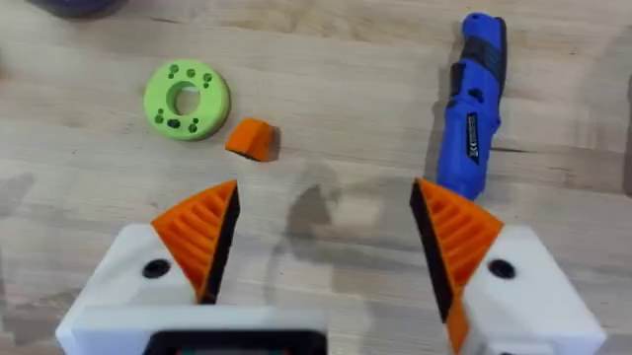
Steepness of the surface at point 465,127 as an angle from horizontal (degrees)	22
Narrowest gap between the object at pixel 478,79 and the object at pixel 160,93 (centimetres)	22.5
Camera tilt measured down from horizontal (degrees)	85
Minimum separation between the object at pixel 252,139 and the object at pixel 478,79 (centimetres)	17.4
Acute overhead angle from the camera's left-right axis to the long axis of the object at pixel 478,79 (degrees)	81
